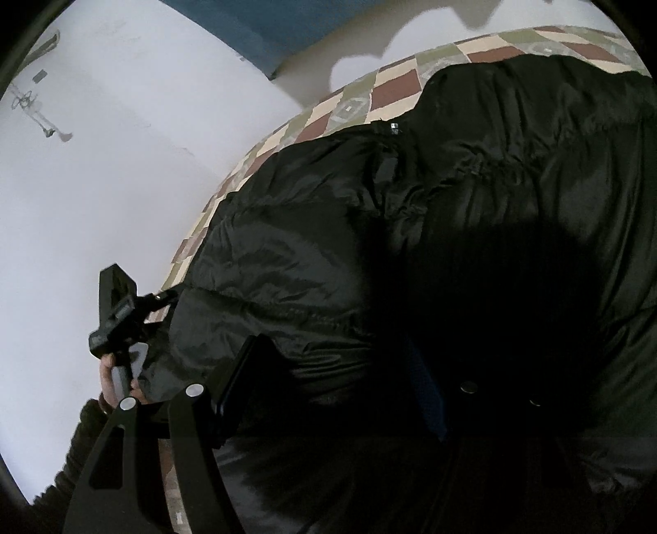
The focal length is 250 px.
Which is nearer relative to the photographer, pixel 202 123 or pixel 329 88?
pixel 329 88

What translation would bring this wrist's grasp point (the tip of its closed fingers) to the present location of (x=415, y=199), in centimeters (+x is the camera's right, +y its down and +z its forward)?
(5.3, -8.5, 2.3)

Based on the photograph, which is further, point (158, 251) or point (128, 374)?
point (158, 251)

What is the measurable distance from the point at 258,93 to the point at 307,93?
16.8 cm

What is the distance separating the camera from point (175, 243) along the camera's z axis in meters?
0.910

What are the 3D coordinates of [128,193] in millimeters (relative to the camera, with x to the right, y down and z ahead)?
(-833, -333, 755)

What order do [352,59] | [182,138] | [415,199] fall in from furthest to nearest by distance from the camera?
[182,138]
[352,59]
[415,199]

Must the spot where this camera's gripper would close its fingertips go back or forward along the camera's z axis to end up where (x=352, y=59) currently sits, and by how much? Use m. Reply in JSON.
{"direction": "forward", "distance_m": 0.377}

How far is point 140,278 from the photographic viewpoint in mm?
824

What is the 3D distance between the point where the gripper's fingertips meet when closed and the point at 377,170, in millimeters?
122

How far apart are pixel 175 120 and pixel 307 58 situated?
62.6cm

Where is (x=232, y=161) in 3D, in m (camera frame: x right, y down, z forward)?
(-0.420, -0.480, 0.942)

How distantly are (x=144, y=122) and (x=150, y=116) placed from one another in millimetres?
40

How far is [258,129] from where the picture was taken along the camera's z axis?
2.563 ft

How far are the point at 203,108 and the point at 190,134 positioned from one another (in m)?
0.164

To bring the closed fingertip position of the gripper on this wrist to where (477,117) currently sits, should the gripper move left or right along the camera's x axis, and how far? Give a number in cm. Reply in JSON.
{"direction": "right", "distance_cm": 10.6}

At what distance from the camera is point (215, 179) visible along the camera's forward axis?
100.1 cm

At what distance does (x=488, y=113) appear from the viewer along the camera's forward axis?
0.131 metres

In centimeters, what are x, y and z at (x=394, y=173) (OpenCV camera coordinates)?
(4.4, -7.0, 16.4)

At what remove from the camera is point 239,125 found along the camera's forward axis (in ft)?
2.550

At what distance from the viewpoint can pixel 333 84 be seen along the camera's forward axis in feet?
1.932

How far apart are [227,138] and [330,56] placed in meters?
0.526

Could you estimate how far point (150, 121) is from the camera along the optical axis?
0.751 meters

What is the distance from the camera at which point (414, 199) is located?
15.2 centimetres

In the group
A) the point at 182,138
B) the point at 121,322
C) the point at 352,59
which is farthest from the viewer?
the point at 182,138

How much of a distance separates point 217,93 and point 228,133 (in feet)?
0.599

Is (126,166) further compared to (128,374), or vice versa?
(126,166)
